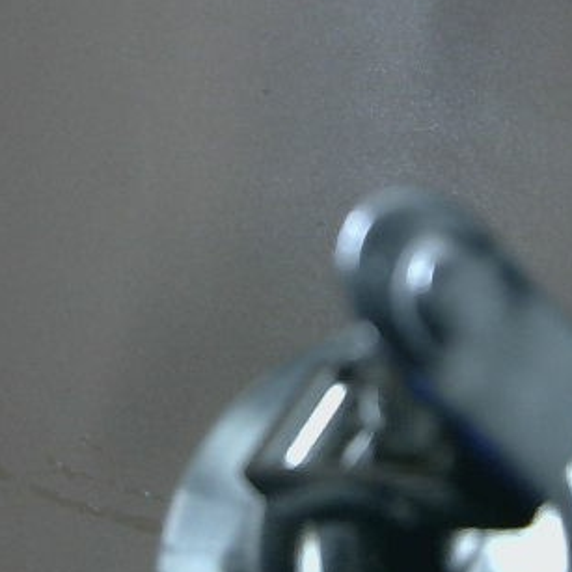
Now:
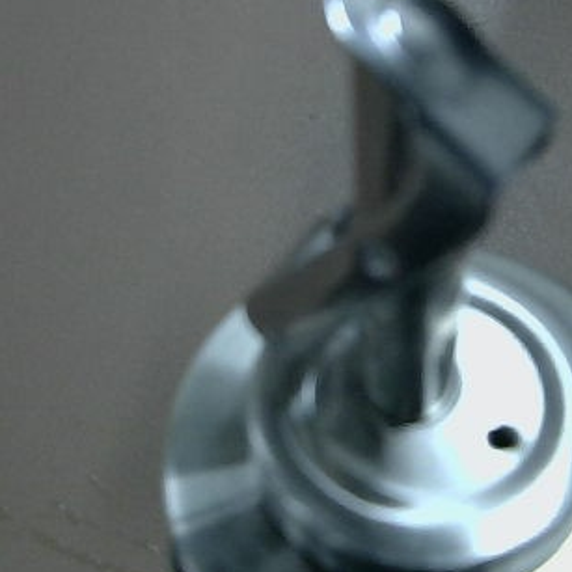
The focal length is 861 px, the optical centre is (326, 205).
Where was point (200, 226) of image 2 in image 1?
[167, 200]
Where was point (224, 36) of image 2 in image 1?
[178, 19]
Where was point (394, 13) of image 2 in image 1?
moved
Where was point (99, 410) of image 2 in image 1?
[86, 374]
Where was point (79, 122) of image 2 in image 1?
[46, 109]
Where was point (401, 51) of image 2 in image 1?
moved
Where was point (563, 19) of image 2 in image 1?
out of view
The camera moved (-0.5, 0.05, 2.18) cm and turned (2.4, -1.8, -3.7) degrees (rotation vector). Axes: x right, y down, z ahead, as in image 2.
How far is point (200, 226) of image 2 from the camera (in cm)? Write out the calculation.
Same point in image 1: (167, 200)
Lens distortion: small
With the camera's turn undone = (167, 200) rotated by (-2.4, 1.8, 3.7) degrees = (194, 227)
Disparity in x = 194 - 200 = -6 px, too small to triangulate
Depth by eye ≈ 26.7 cm
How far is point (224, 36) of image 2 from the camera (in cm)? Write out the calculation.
Same point in image 1: (178, 19)
Lens distortion: small
With the camera's turn undone = (178, 19) rotated by (-2.4, 1.8, 3.7) degrees = (218, 49)
Disparity in y = 49 - 36 = 13 px
Pixels from centre = 49 - 205 = -156 px
Depth = (focal length * move down - pixels from centre * move ahead) / disparity = (861 * 0.05 - (-156) * 2.18) / 13 = (43.05 - (-340.08)) / 13 = 383.13 / 13 = 29.5 cm
